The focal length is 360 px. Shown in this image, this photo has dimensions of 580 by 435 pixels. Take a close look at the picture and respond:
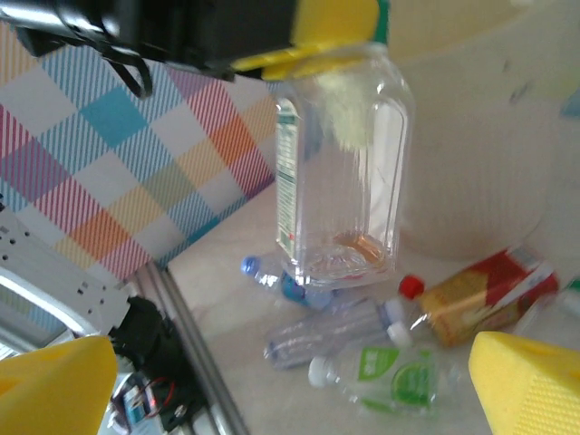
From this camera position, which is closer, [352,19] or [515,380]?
[515,380]

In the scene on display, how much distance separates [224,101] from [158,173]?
0.688 ft

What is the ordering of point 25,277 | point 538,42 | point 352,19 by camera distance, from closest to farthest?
1. point 352,19
2. point 538,42
3. point 25,277

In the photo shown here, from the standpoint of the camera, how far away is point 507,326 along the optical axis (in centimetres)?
39.5

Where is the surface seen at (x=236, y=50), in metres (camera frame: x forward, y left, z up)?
(0.142, 0.020, 0.068)

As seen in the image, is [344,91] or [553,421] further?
[344,91]

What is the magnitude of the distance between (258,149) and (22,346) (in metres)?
0.652

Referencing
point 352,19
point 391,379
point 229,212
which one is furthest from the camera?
point 229,212

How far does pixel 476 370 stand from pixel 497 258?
1.182 feet

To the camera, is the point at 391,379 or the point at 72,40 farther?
the point at 391,379

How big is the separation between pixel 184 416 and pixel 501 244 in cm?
48.5

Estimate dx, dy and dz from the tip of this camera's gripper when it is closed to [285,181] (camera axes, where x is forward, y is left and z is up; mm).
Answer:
(77, 1, 53)

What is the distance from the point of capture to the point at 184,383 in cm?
52.0

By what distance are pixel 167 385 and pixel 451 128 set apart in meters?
0.506

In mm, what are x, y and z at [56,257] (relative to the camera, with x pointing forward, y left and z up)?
(421, 273, -47)

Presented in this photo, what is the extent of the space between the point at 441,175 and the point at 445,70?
0.410 feet

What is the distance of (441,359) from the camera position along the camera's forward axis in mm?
407

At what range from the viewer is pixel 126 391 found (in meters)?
0.563

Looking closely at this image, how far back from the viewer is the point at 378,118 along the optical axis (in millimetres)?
163

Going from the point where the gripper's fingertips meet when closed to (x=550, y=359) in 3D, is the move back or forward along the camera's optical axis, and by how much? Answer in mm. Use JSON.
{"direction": "back", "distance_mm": 19}

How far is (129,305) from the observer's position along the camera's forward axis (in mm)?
478

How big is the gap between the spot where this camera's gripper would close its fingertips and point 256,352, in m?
0.459

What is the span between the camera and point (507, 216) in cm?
43.1

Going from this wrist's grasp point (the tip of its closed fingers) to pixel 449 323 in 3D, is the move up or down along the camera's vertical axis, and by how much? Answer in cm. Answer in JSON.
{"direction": "down", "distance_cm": 7.7}

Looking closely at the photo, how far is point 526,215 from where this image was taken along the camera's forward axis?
445mm

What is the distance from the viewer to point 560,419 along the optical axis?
0.065 metres

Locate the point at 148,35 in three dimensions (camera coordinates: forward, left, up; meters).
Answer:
(0.143, 0.056, 0.074)
